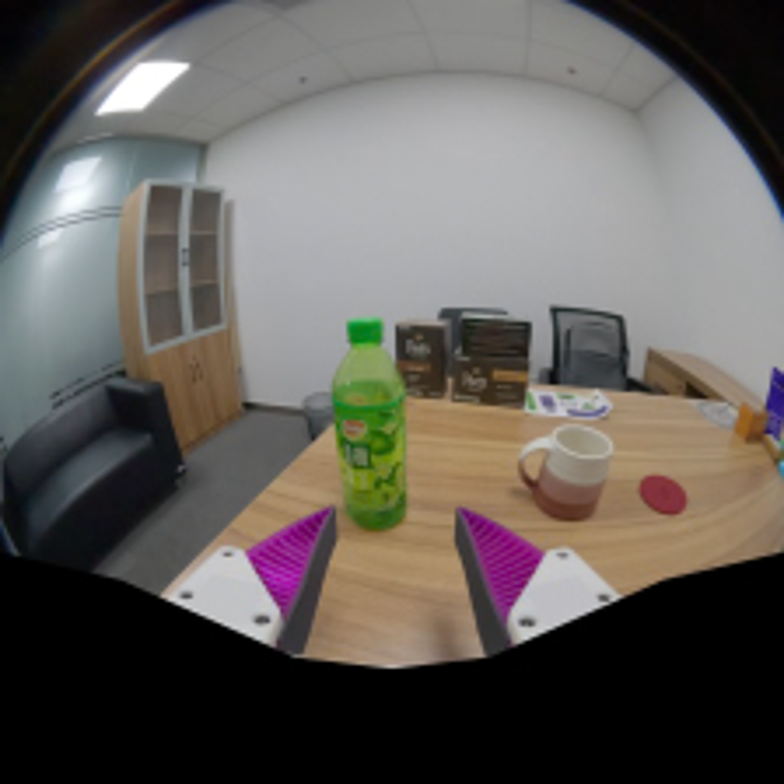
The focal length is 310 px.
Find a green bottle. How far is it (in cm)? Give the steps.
Location: (369, 428)
Opposite edges: (337, 425), (404, 425)
Size in the image = 404 - 337 = 67 px
Real size ≈ 5.5 cm
Distance = focal length × real size / size in the image = 310 × 5.5 / 67 = 25.4 cm
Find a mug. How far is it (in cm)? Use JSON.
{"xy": [565, 467], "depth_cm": 24.9}
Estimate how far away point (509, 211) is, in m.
1.401
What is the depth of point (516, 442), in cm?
43.0
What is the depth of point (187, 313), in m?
1.692
